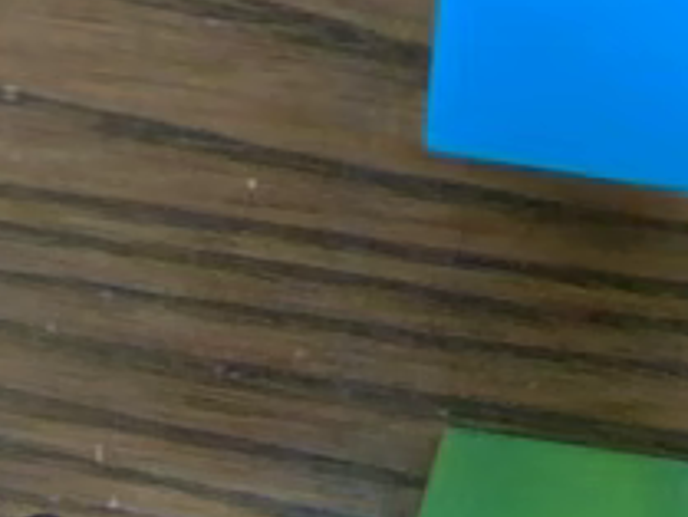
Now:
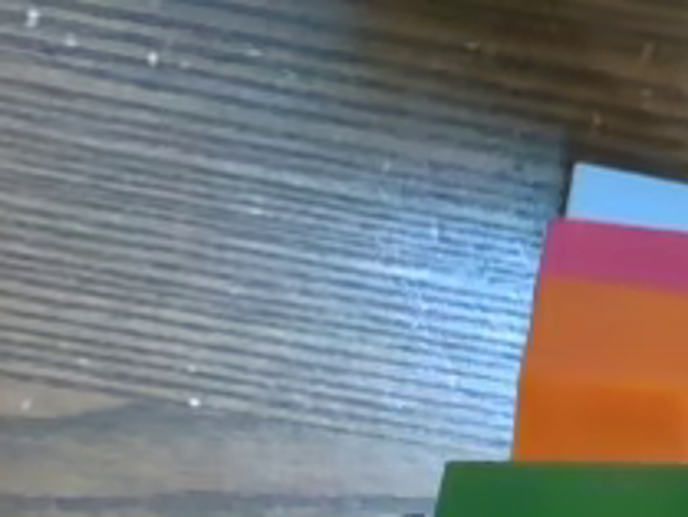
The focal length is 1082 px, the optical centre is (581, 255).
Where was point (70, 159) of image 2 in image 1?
out of view
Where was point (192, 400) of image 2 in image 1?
out of view
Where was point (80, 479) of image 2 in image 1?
out of view
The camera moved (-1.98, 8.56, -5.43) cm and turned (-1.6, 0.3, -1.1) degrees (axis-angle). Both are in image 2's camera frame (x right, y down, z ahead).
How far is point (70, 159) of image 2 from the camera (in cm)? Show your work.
Match in image 1: out of view, so can't triangulate
Depth ≈ 18.3 cm
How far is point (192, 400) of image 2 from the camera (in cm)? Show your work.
Match in image 1: out of view, so can't triangulate
Depth ≈ 20.1 cm
